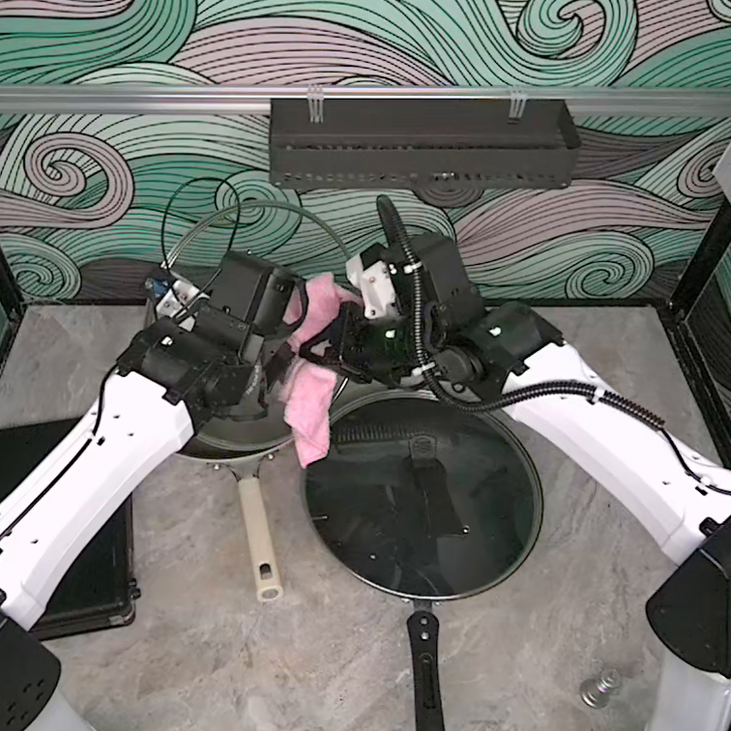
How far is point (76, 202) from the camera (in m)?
1.13
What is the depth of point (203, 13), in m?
0.90
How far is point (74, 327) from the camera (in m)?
1.21
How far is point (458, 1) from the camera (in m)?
0.89
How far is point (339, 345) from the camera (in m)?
0.69
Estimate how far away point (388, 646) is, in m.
0.86
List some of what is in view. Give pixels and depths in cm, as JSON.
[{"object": "black flat case", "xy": [97, 575], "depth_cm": 49.4}, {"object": "small metal knob", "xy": [594, 692], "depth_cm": 80.4}]
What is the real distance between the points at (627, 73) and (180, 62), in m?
0.61
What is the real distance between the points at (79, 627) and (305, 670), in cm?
27.7
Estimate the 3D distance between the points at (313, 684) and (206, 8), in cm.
84.7
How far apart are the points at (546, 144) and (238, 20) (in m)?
0.45
